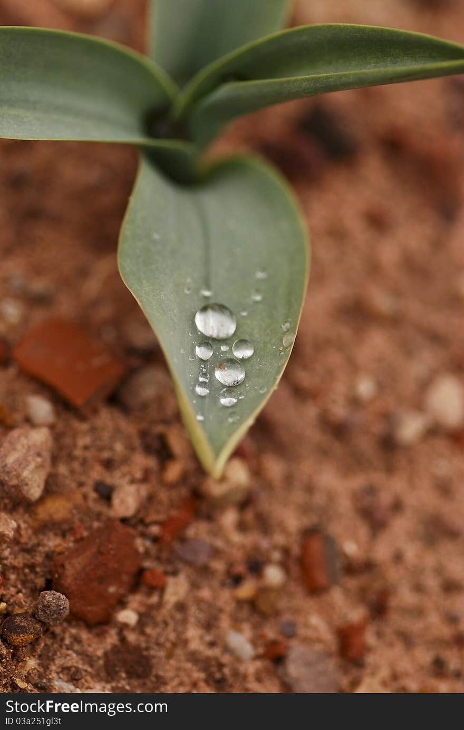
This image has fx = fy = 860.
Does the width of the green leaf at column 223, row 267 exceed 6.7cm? No.
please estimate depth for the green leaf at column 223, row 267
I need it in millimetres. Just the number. 185
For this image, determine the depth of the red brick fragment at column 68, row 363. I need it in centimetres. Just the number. 20
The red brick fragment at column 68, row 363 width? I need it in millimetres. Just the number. 15
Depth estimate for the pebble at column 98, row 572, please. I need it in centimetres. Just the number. 18
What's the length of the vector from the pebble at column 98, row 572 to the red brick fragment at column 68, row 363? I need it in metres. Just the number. 0.05
